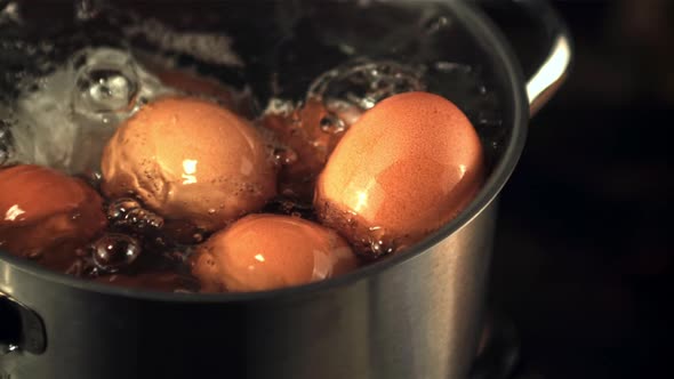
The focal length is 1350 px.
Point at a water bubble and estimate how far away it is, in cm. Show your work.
Location: (366, 82)
Endpoints: (309, 90), (420, 77)
Span in pixels = sqrt((420 - 309)^2 + (90 - 77)^2) = 112 px
True span: about 3.7 cm
Distance from the camera = focal length * true span / span in pixels = 1350 * 3.7 / 112 = 44.6 cm
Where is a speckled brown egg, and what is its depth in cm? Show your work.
Location: (191, 163)
Endpoints: (106, 147), (275, 177)
Span in pixels = sqrt((275 - 106)^2 + (177 - 147)^2) = 172 px
True span: about 4.9 cm
Distance from the camera = focal length * true span / span in pixels = 1350 * 4.9 / 172 = 38.5 cm
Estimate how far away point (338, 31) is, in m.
0.451
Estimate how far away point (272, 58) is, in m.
0.455
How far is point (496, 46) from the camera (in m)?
0.391
